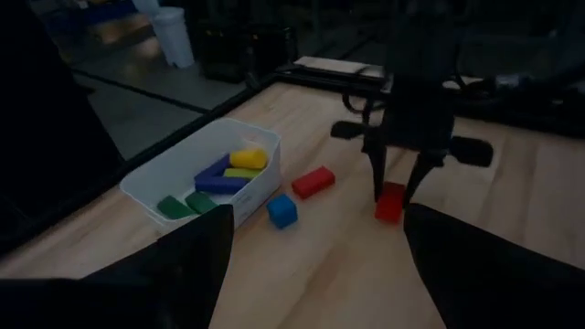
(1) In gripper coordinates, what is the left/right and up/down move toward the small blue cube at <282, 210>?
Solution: 2.7 cm to the left and 12.9 cm down
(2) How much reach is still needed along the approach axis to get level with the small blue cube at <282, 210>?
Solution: 24.7 cm
